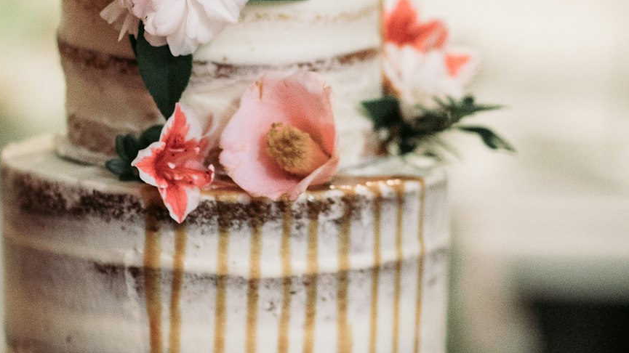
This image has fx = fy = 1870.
The actual distance between the greenery sprig at (428, 124) and the naked cake at (228, 201) is close to 12.5 centimeters.
The naked cake at (228, 201) lies at roughly 83.1 centimeters from the camera.
The greenery sprig at (428, 124) sits 90.5 centimeters from the camera.
Relative to the camera, the surface at (222, 80) sits at a depth of 85.0 centimeters.
